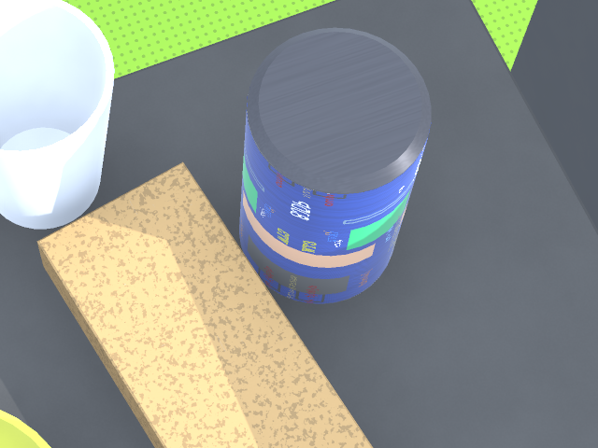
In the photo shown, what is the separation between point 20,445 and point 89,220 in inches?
3.74

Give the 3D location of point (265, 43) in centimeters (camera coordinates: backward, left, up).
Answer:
(-70.0, 1.5, 8.1)

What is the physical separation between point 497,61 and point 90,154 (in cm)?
20.3

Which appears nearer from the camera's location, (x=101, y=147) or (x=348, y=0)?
(x=101, y=147)

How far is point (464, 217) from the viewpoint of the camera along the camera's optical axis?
0.672 m

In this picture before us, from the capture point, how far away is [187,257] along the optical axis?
627 mm

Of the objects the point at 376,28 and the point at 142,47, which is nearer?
the point at 376,28

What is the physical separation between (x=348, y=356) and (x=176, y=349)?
0.077 m

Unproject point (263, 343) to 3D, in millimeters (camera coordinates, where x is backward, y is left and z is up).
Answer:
(-614, 14, -47)

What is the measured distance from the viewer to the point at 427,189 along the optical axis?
0.677 meters

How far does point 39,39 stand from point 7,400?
0.145 m

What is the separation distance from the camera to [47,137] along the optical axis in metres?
0.671

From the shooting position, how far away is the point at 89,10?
5.221 ft

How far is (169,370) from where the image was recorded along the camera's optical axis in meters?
0.608

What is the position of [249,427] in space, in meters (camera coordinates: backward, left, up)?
(-0.601, 0.019, -0.078)

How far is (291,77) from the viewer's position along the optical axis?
0.556 metres

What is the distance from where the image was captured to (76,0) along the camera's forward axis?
159.5 centimetres

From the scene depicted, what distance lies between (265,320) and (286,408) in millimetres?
37

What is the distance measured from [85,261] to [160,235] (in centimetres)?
3.2

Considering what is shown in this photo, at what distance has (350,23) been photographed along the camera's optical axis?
706mm

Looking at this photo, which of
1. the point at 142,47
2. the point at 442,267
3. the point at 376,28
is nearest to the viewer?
the point at 442,267

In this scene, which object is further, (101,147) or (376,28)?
(376,28)

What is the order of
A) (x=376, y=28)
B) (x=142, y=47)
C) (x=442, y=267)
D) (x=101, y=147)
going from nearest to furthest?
(x=101, y=147)
(x=442, y=267)
(x=376, y=28)
(x=142, y=47)
